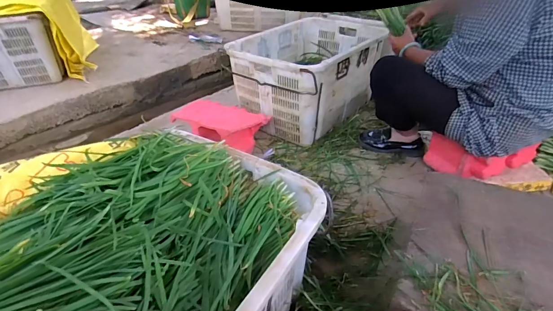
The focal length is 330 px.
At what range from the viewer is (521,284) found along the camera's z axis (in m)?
0.60

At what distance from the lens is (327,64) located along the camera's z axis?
45.73 inches

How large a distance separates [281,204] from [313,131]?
745mm

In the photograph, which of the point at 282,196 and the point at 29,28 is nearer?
the point at 282,196

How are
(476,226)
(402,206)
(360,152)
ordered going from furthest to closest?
1. (360,152)
2. (402,206)
3. (476,226)

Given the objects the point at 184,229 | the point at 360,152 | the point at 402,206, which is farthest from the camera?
the point at 360,152

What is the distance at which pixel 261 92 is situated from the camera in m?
1.30

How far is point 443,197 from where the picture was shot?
0.80 m

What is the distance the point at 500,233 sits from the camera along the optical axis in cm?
69.5

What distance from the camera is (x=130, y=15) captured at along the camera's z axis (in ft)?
8.34

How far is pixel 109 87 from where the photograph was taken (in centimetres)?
167.9

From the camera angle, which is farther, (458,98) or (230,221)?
(458,98)

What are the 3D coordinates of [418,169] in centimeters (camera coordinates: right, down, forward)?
(51.8, 5.0, 120.1)

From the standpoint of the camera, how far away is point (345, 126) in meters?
1.39

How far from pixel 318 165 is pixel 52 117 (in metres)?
1.25

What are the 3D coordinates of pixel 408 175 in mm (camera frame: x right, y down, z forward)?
(472, 73, 1177)

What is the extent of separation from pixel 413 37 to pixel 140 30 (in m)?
1.93

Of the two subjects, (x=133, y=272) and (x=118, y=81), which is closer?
(x=133, y=272)

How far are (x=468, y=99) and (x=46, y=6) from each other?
1.80 metres

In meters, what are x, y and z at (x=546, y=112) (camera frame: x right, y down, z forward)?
(0.710, -0.113, 0.862)

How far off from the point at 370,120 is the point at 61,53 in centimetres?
153.7

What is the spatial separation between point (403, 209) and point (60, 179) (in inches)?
36.41

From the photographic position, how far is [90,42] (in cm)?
203.5
